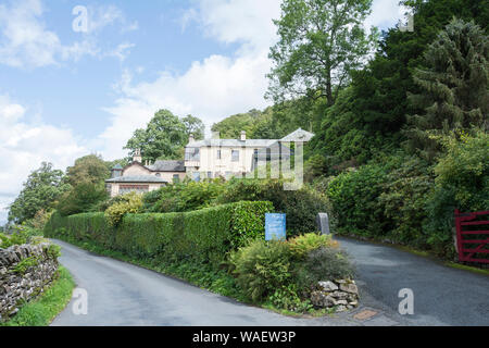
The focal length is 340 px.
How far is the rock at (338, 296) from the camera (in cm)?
818.0
